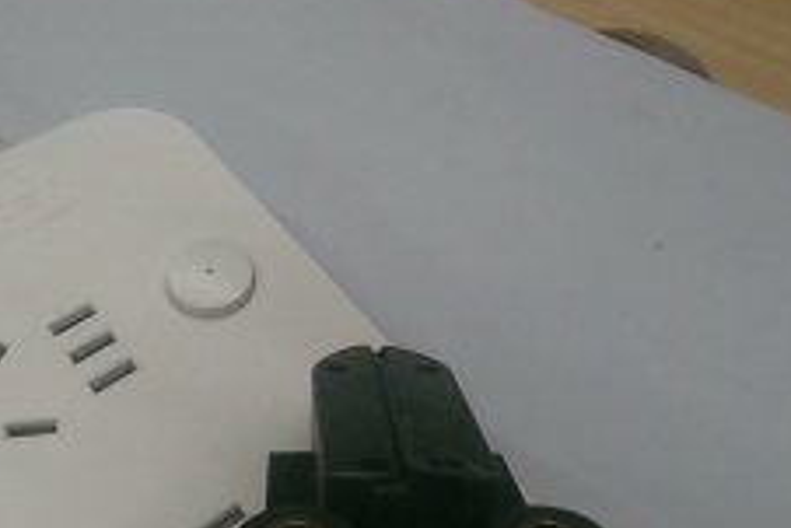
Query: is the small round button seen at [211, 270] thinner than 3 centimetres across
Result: yes
